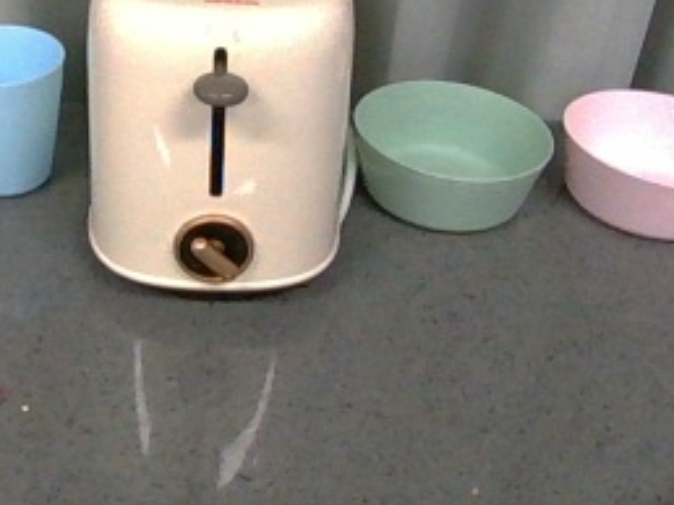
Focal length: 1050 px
[INFO] pixel column 199, row 260 camera range: 520 mm
[INFO] pixel column 228, row 155 camera distance: 491 mm
[INFO] larger camera distance pixel column 481, row 160 or pixel column 158, row 310: Pixel column 481, row 160
[INFO] pixel column 542, row 459 depth estimate: 494 mm
[INFO] measured distance pixel column 487, row 446 to pixel column 199, row 260: 161 mm
[INFO] pixel column 139, row 380 distance from lens: 501 mm
